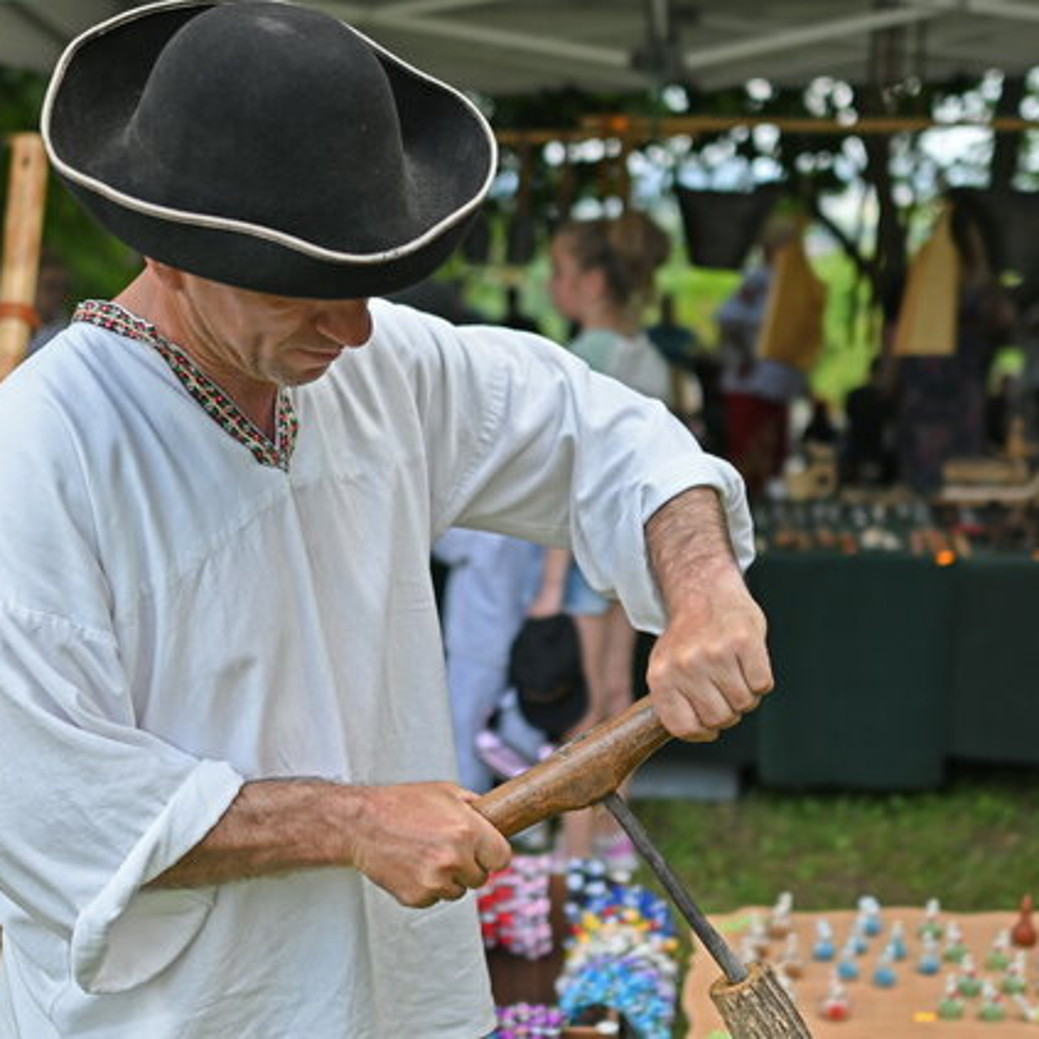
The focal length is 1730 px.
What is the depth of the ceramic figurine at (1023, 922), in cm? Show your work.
Edge pixels: (1022, 896), (1031, 948)
Actual size ≈ 12.0 cm
Size in pixels = sqrt((1031 - 1022)^2 + (948 - 896)^2) = 53 px
Distance from the camera = focal length * actual size / size in pixels = 1730 * 12.0 / 53 = 391.7 cm
